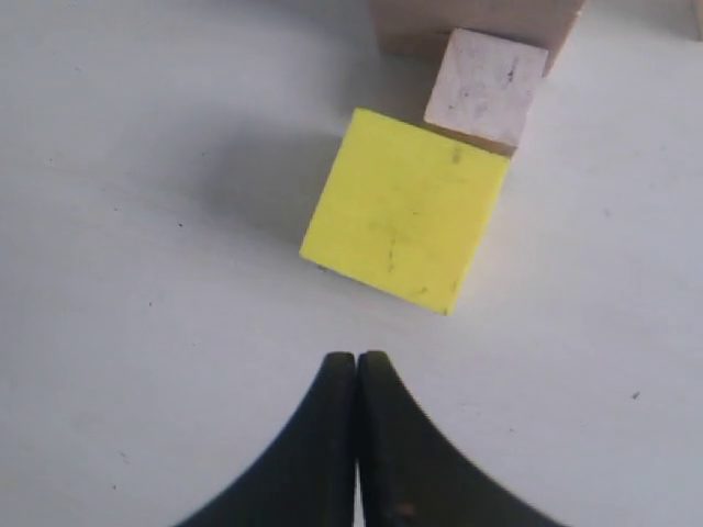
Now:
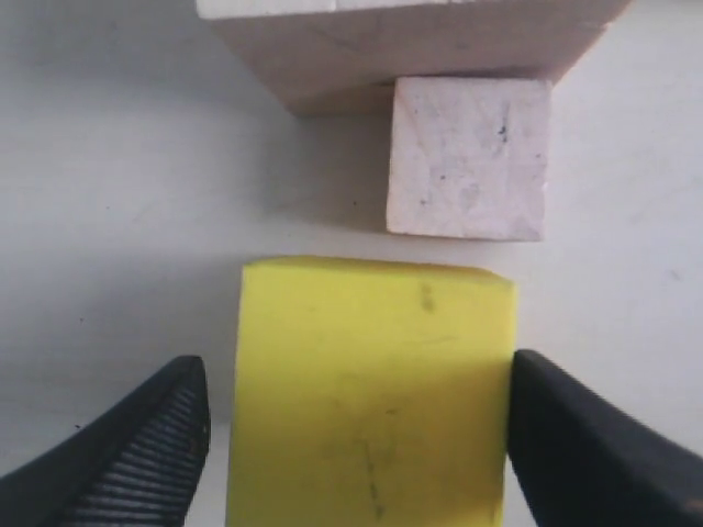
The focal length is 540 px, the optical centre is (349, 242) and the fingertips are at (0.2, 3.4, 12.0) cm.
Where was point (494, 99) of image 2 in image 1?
[510, 53]
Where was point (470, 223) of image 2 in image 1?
[476, 126]
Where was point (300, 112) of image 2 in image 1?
[383, 48]
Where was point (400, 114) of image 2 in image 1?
[450, 51]
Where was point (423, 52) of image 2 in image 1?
[472, 8]
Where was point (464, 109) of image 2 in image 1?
[490, 55]
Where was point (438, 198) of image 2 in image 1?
[461, 106]
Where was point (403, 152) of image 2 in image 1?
[446, 74]
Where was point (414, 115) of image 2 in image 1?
[459, 53]
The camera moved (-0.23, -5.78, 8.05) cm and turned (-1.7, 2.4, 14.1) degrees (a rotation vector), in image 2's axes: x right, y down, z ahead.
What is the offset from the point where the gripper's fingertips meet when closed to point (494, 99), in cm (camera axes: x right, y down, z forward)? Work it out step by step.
Match in image 1: (510, 53)
Lens distortion: small
With the camera's turn undone = (510, 53) rotated by (1.7, -2.4, -14.1) degrees = (435, 6)
Parallax in y = 6 - 99 = -93 px
Pixels from centre = 6 - 242 = -236 px
Depth = (focal length * move down - pixels from centre * move ahead) / parallax = (540 * (-5.78) - (-236) * 8.05) / (-93) = (-3121.2 - (-1899.8)) / (-93) = -1221.4 / (-93) = 13.1 cm
Right of the camera = (x - centre x) * depth / focal length = (494 - 349) * 13.1 / 540 = 3.5 cm
Down from the camera = (y - centre y) * depth / focal length = (99 - 242) * 13.1 / 540 = -3.5 cm
From the fingertips = (right, down, depth) - fingertips = (3.5, -3.5, 13.1) - (0.2, 3.4, 12.0) = (3.3, -6.9, 1.1) cm
Is that point where the fingertips would close? no
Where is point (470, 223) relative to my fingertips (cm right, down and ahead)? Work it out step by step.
Match in image 1: (476, 126)
Lens distortion: small
With the camera's turn undone = (476, 126) rotated by (1.7, -2.4, -14.1) degrees = (420, 85)
Parallax in y = 85 - 223 = -138 px
Pixels from centre = 85 - 242 = -157 px
Depth = (focal length * move down - pixels from centre * move ahead) / parallax = (540 * (-5.78) - (-157) * 8.05) / (-138) = (-3121.2 - (-1263.85)) / (-138) = -1857.35 / (-138) = 13.5 cm
Right of the camera = (x - centre x) * depth / focal length = (470 - 349) * 13.5 / 540 = 3.0 cm
Down from the camera = (y - centre y) * depth / focal length = (223 - 242) * 13.5 / 540 = -0.5 cm
From the fingertips = (right, down, depth) - fingertips = (3.0, -0.5, 13.5) - (0.2, 3.4, 12.0) = (2.8, -3.9, 1.5) cm
Is that point where the fingertips would close? no
